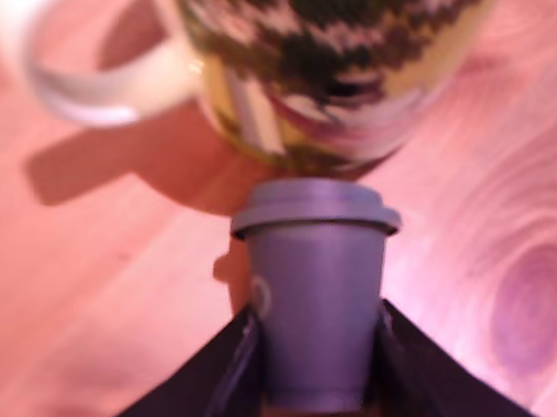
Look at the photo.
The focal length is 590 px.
point <254, 337> to point <141, 100> dist (millimetres): 60
point <119, 168> depth from viewpoint (millimetres): 157
Euclidean distance point <405, 351> to point <213, 314> (millimetres): 57
